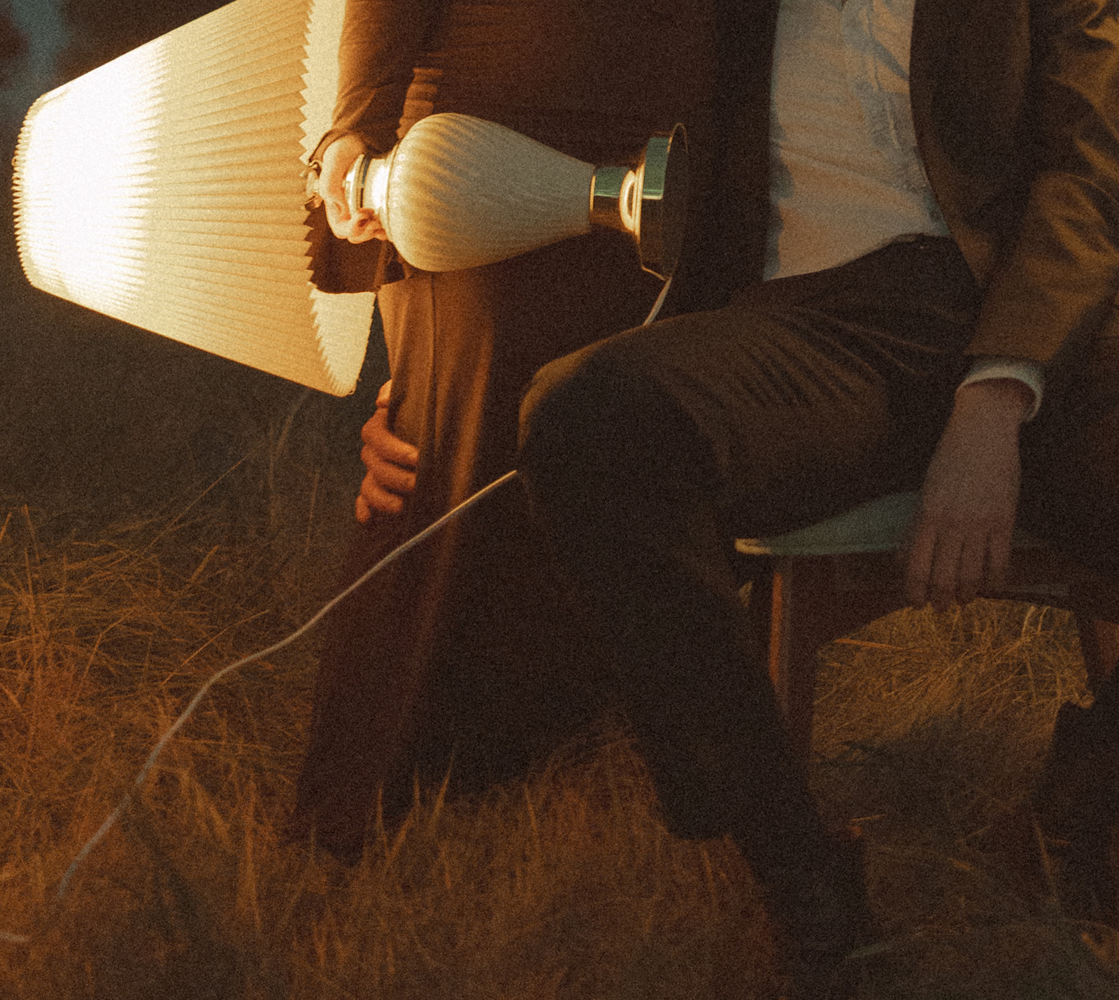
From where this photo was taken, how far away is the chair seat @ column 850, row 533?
Its depth is about 1.366 metres.
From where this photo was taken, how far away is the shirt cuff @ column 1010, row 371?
Its depth is about 1.297 metres.
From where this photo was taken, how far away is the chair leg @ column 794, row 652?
Its depth is about 1.481 metres.
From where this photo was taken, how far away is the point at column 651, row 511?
Its depth is about 1.242 metres.
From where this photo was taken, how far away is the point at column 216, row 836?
Its depth is about 1.537 metres.
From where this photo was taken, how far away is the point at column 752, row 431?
Its depth is about 1.250 metres.
